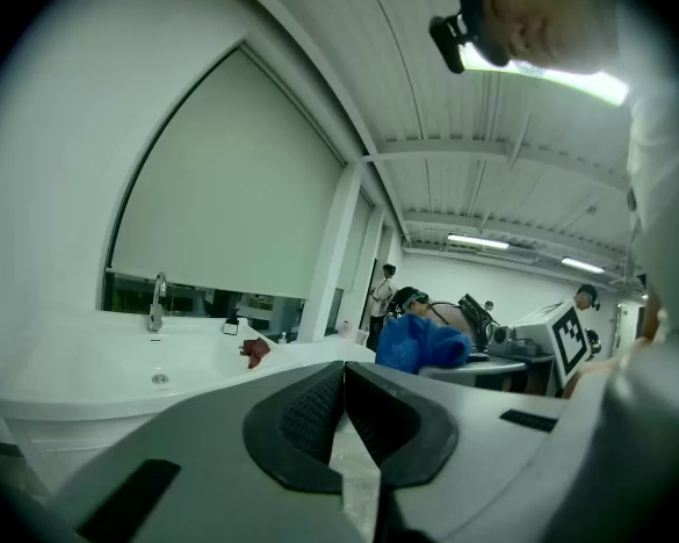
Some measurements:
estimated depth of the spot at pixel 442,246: 153.2 inches
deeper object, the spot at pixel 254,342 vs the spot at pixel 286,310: The spot at pixel 286,310
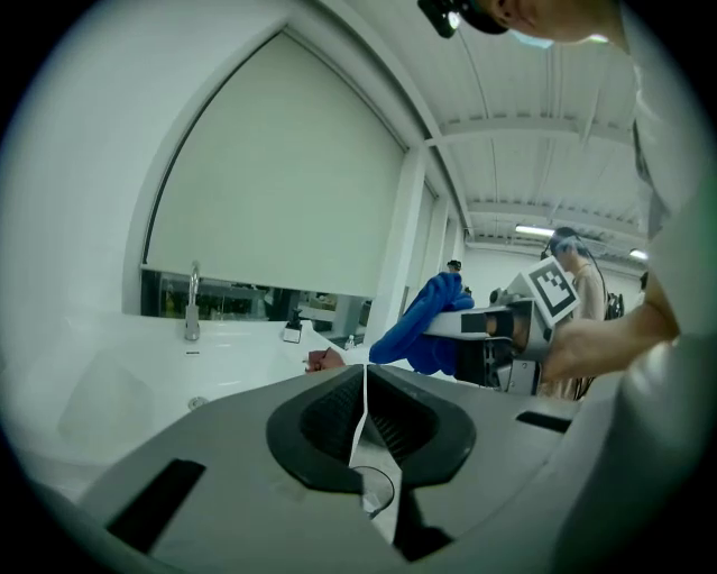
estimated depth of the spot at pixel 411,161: 56.5 inches
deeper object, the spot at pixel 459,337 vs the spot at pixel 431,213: The spot at pixel 431,213
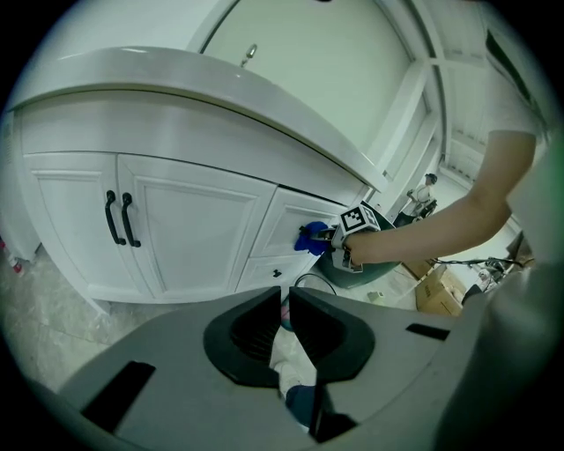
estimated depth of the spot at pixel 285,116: 5.8 inches
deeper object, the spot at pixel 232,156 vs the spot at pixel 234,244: The spot at pixel 234,244
